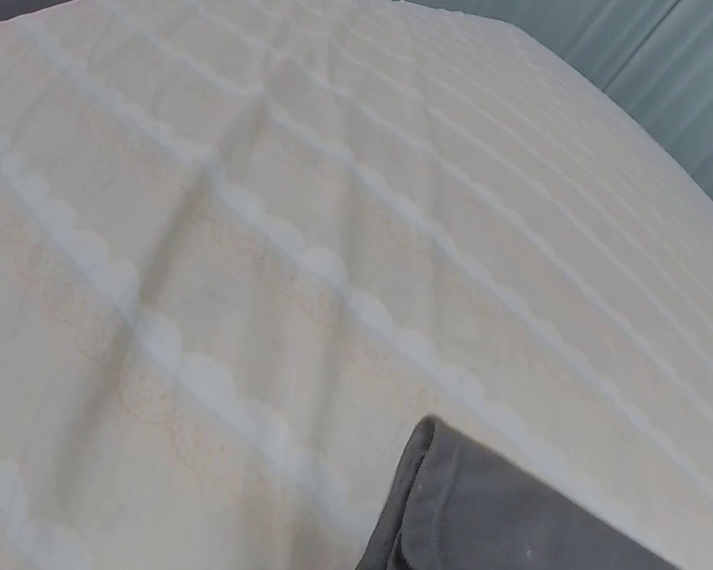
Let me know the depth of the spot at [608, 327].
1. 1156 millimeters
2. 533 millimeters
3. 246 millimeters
3
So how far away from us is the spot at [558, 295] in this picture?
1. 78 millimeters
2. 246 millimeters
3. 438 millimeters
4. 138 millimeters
2
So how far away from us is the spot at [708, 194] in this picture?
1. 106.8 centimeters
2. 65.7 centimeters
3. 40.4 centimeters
1
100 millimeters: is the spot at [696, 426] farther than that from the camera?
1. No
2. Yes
2
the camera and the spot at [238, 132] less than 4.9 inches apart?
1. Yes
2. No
2
